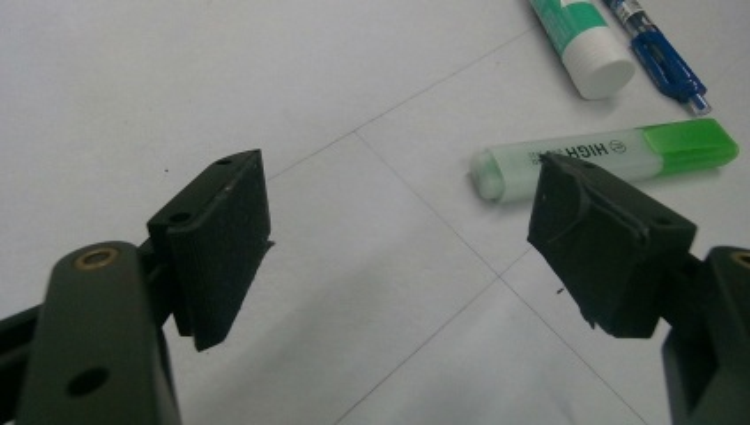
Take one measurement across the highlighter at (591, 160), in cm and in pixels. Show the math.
True size ≈ 12.0 cm
Endpoints: (473, 178), (732, 140)
Apparent size = sqrt((732 - 473)^2 + (178 - 140)^2) = 262 px
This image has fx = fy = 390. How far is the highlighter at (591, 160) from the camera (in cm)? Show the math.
Distance = focal length * true size / apparent size = 390 * 12.0 / 262 = 17.9 cm
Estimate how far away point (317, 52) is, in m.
0.21
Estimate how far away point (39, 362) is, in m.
0.05
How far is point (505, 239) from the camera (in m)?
0.16
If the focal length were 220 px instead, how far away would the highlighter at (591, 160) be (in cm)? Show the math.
Distance = focal length * true size / apparent size = 220 * 12.0 / 262 = 10.1 cm
